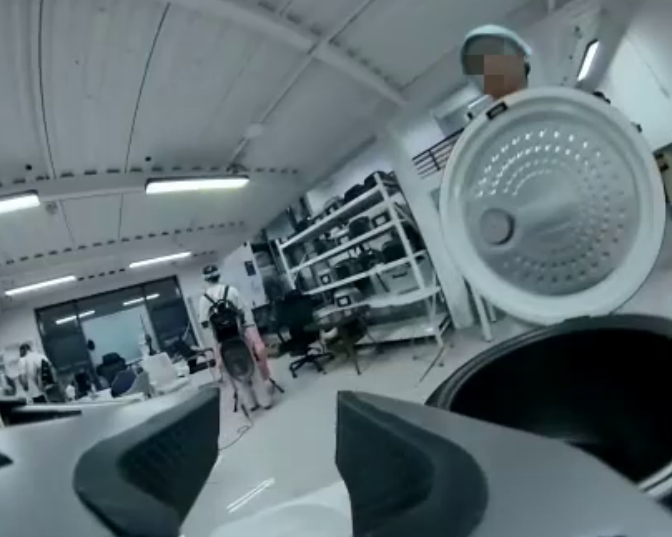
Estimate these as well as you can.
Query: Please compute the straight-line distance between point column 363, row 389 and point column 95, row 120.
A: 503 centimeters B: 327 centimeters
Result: B: 327 centimeters
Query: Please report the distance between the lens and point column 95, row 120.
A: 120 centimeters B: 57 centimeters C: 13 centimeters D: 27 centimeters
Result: A: 120 centimeters
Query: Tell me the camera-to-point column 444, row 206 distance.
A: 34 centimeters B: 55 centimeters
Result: A: 34 centimeters
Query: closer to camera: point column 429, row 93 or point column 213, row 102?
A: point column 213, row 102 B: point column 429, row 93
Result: A: point column 213, row 102
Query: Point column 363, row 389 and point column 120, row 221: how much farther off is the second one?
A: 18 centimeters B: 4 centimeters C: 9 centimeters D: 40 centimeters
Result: D: 40 centimeters
